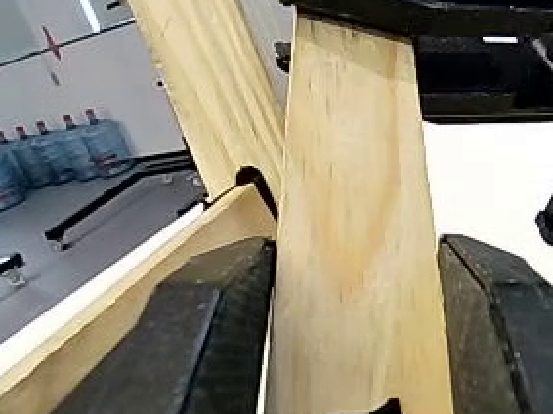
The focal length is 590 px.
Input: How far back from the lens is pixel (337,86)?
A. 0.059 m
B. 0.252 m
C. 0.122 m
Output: C
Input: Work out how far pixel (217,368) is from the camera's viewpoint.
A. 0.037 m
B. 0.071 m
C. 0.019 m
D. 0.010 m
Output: B
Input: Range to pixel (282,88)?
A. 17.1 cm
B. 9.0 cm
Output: A
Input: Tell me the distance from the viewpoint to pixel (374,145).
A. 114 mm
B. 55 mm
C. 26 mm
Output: A
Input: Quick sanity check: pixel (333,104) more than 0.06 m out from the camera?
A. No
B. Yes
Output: B
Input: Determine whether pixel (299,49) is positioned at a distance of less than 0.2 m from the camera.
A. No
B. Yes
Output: B
